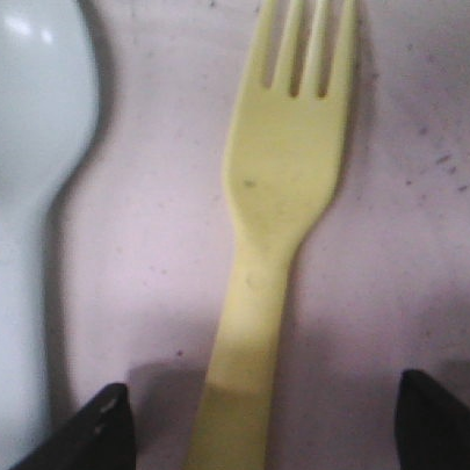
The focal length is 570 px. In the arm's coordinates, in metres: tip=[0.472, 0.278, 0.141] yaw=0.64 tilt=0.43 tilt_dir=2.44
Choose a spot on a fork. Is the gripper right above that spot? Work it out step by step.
Fork: at (289, 122)
Where the gripper would land: (276, 415)
Offset right in the picture ≈ 0.005 m
Offset up in the picture ≈ 0.064 m
Picture right, in the arm's axes = (cos(yaw), sin(yaw)) = (cos(0.64), sin(0.64)) = (0.802, 0.597)
Picture up, in the arm's axes = (-sin(yaw), cos(yaw)) = (-0.597, 0.802)
Move = offset right * picture right + offset up * picture up = 0.005 * (0.802, 0.597) + 0.064 * (-0.597, 0.802) = (-0.034, 0.054) m
Target = tip + move = (0.472, 0.278) + (-0.034, 0.054) = (0.438, 0.332) m
Distance to move = sqrt((-0.034)^2 + 0.054^2) = 0.064 m
Lined up (within 0.02 m)? 0.064 >= 0.02, so no
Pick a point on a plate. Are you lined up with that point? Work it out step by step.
Plate: at (467, 258)
Where the gripper would land: (276, 415)
Offset right in the picture ≈ 0.042 m
Offset up in the picture ≈ 0.033 m
Picture right, in the arm's axes = (cos(yaw), sin(yaw)) = (cos(0.64), sin(0.64)) = (0.802, 0.597)
Picture up, in the arm's axes = (-sin(yaw), cos(yaw)) = (-0.597, 0.802)
Move = offset right * picture right + offset up * picture up = 0.042 * (0.802, 0.597) + 0.033 * (-0.597, 0.802) = (0.014, 0.052) m
Target = tip + move = (0.472, 0.278) + (0.014, 0.052) = (0.486, 0.330) m
Distance to move = sqrt(0.014^2 + 0.052^2) = 0.054 m
Lined up (within 0.02 m)? 0.054 >= 0.02, so no
